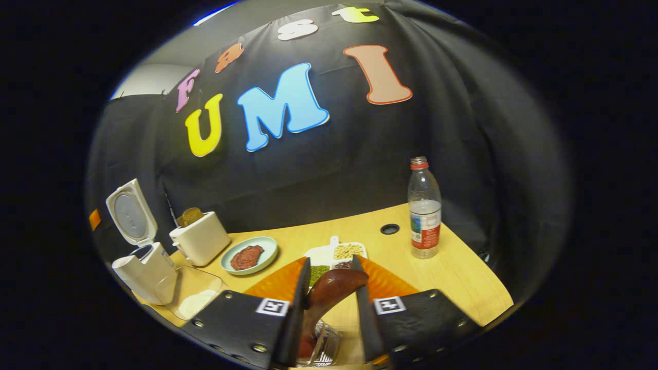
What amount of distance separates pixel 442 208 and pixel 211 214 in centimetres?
88.8

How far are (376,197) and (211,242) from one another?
2.110 ft

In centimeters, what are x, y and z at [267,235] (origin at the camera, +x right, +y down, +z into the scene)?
(-24.8, 21.1, 60.1)

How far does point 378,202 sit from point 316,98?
17.32 inches

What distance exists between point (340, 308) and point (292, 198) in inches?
17.45

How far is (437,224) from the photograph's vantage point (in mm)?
244

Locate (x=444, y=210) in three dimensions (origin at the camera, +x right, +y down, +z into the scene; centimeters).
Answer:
(41.4, 9.0, 48.7)

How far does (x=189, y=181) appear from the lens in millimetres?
677

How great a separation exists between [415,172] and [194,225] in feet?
2.21

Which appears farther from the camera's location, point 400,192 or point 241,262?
point 400,192

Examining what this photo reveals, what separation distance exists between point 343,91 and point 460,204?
0.60 m

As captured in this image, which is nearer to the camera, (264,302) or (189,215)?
(264,302)

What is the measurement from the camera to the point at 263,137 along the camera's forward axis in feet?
1.76

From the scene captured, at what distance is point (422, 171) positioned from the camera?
0.771 ft

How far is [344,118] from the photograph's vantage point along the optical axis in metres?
0.47

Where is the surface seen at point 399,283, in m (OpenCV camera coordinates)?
(0.047, 0.073, 0.086)

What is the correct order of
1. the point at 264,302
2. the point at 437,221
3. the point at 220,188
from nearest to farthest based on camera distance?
the point at 264,302 < the point at 437,221 < the point at 220,188

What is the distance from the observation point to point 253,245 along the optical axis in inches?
20.40

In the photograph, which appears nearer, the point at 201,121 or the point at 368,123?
the point at 368,123

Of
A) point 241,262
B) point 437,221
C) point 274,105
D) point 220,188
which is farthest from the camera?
point 220,188

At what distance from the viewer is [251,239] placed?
0.53 meters

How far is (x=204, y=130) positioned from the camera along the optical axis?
0.58m

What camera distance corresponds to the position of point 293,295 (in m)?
0.08
